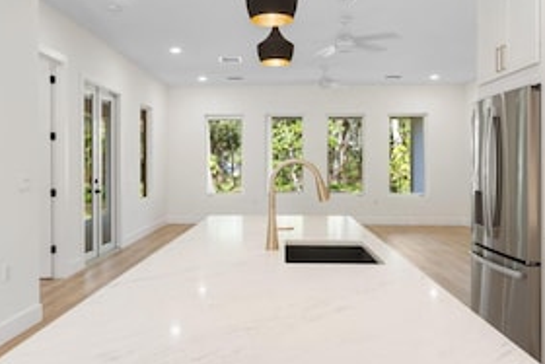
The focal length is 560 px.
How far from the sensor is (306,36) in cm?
663

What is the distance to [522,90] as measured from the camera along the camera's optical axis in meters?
3.08

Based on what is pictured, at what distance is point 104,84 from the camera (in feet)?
23.2

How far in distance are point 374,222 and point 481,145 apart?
7242mm

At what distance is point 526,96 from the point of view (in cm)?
305

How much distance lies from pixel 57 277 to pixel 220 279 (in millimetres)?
4636

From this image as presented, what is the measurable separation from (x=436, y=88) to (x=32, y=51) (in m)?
8.12

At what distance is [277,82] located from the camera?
34.0 feet

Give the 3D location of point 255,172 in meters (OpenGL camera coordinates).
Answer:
(-0.33, 0.22, -10.69)

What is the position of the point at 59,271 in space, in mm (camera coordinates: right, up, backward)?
(-2245, -923, -5898)

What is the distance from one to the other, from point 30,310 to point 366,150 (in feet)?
24.6

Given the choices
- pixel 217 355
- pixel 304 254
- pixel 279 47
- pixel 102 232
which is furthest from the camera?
pixel 102 232

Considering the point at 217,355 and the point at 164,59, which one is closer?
the point at 217,355

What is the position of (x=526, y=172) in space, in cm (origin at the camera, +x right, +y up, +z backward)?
(138, 6, -305)

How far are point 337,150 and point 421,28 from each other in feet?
15.0

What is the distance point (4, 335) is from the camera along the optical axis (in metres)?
3.84

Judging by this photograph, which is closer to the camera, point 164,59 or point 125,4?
point 125,4

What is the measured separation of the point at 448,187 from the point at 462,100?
1672mm

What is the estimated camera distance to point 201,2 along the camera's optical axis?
5224mm

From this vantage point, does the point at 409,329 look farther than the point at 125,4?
No

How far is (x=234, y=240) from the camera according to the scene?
261 centimetres

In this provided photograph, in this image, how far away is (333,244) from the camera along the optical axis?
2648 mm

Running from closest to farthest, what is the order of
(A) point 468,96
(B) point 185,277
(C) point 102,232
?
(B) point 185,277 < (C) point 102,232 < (A) point 468,96
